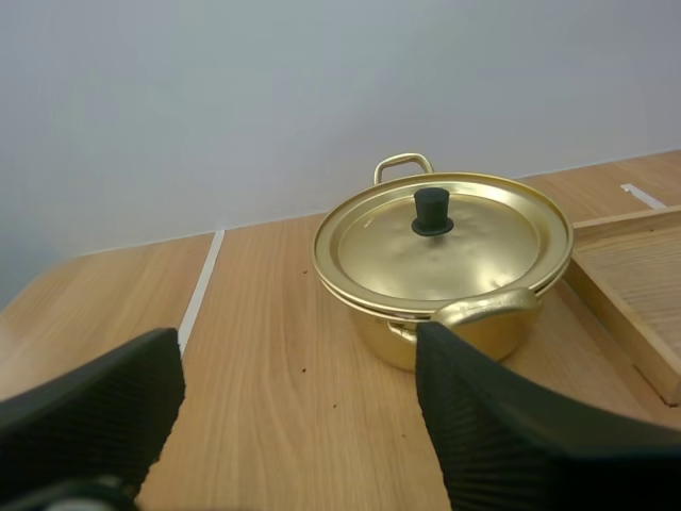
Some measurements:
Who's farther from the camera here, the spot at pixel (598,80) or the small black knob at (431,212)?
spot at pixel (598,80)
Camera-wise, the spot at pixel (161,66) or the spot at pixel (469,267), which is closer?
spot at pixel (469,267)
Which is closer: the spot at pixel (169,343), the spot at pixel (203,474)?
spot at pixel (169,343)
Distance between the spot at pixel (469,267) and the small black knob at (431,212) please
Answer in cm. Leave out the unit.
4.5
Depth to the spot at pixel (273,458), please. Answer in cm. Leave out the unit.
24.2
